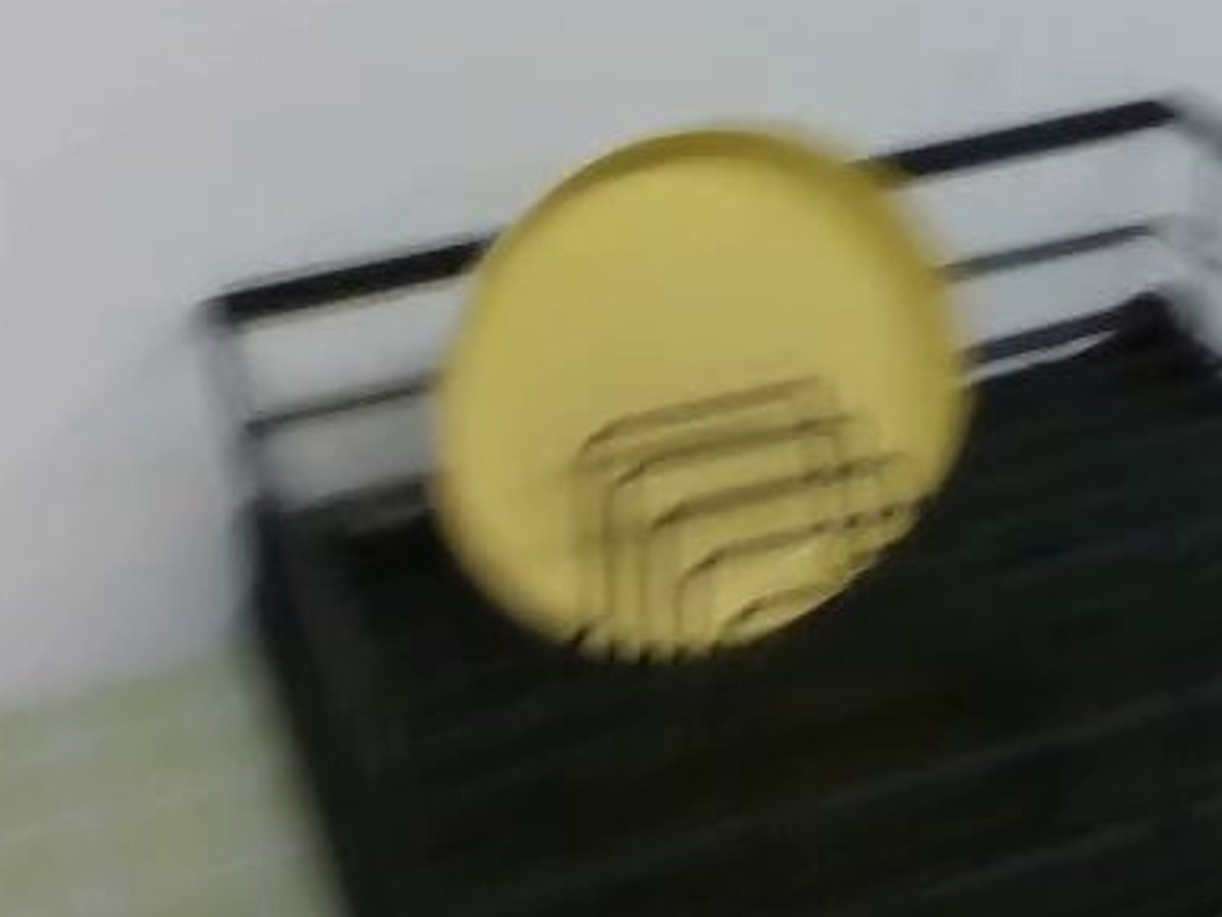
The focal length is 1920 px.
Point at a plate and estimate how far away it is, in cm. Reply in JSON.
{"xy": [698, 390], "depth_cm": 69.4}
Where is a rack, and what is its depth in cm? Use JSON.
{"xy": [1048, 148], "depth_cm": 84.5}
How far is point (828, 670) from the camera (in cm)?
68.7
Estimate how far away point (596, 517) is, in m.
0.69
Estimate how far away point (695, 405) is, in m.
0.69
